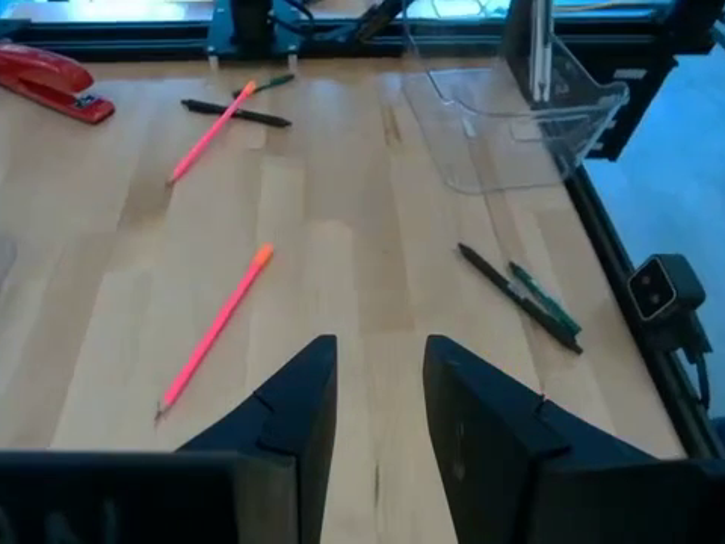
What is the true 3D distance from point (391, 494) to point (550, 221), in inches? Round it. Tell me briefly.
Best guess: 13 inches.
Depth of point (123, 242) from the viewer, in inches? Round it. Tell me briefly.
19 inches from the camera.
If you measured straight from point (721, 85) to point (123, 242) with a ruler, what would you get, in inches? Round it. Tell me briefly.
Looks like 107 inches.
What's the range from the camera to point (414, 206), in inches? Round it. Tell me briefly.
Looks like 20 inches.
How far is point (370, 145) from where the picture was taken, in inches? Round it. Tell me briefly.
23 inches or so.
Which object has the greater depth, point (391, 494) or point (721, 85)? Answer in a sentence.
Point (721, 85), it's more distant.
